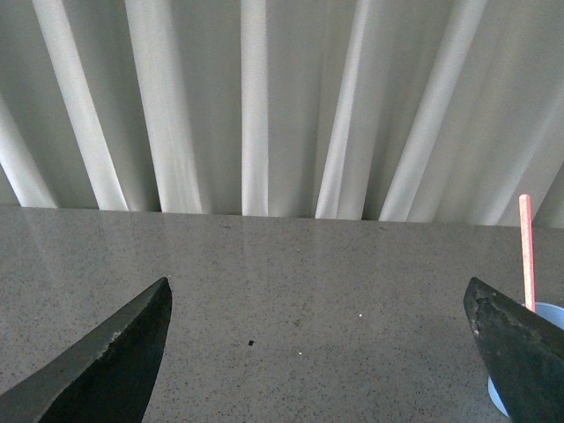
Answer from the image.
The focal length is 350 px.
pre-approach end effector alignment for the blue cup at column 549, row 312 - 24.5 cm to the right, 17.4 cm down
the blue cup at column 549, row 312 offset from the fingertips along pointing direction - 16.2 cm
